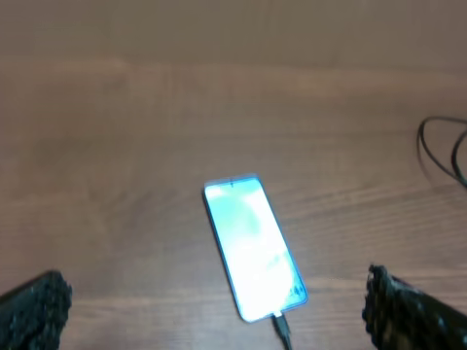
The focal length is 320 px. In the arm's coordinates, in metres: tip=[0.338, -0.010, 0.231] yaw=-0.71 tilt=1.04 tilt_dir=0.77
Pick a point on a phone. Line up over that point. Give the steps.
Phone: pixel (266, 281)
Spot straight below the gripper: below the picture
Offset right in the picture ~ 0.086 m
Offset up in the picture ~ 0.066 m
Picture right, in the arm's axes = (cos(yaw), sin(yaw)) = (cos(-0.71), sin(-0.71)) = (0.758, -0.652)
Picture up, in the arm's axes = (-sin(yaw), cos(yaw)) = (0.652, 0.758)
Move = offset right * picture right + offset up * picture up = 0.086 * (0.758, -0.652) + 0.066 * (0.652, 0.758) = (0.108, -0.006) m
Target = tip + move = (0.338, -0.010) + (0.108, -0.006) = (0.446, -0.016) m
Distance to move = sqrt(0.108**2 + (-0.006)**2) = 0.108 m
Lined up before the move (within 0.02 m)? 0.108 >= 0.02, so no
